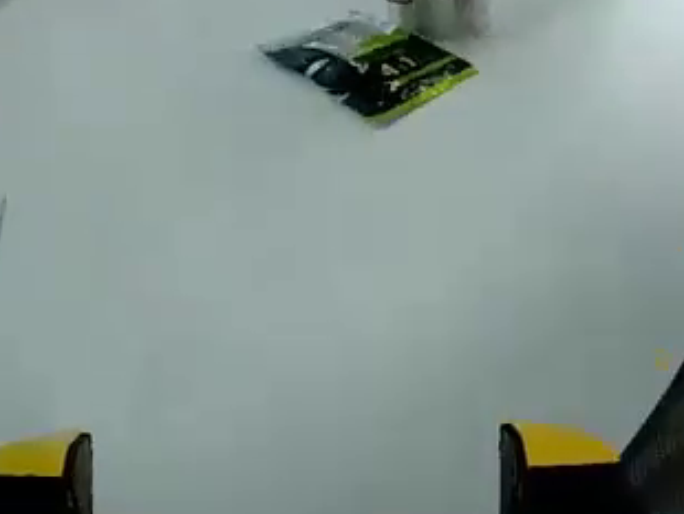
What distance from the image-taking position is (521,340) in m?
0.207

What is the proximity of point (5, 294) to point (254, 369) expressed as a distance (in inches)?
6.89

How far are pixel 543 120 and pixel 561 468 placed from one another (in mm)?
275

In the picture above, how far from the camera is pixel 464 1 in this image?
35.1 centimetres

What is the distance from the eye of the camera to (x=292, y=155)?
294 mm

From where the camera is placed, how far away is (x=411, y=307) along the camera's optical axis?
223mm

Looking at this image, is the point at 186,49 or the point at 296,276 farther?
the point at 186,49

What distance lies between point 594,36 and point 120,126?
45.0cm

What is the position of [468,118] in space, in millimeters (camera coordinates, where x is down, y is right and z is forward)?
(-94, 90, 306)

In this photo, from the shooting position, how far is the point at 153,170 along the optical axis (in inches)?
11.64

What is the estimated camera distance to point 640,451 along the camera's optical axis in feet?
0.548

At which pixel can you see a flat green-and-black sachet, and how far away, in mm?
[369, 65], 347 mm

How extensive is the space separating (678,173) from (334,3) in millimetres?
365

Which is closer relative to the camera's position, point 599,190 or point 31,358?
point 31,358

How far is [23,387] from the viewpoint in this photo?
7.90 inches

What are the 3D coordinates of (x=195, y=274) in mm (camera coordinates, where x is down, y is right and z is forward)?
(10, -78, 242)

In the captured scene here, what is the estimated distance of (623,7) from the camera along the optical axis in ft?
1.397

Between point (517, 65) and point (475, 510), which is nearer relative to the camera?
point (475, 510)
